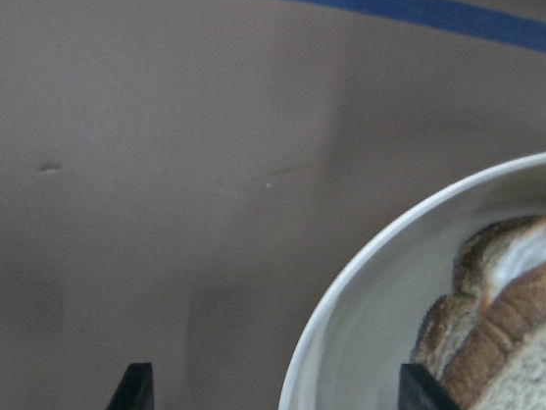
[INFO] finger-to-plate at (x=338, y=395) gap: 0.038 m.
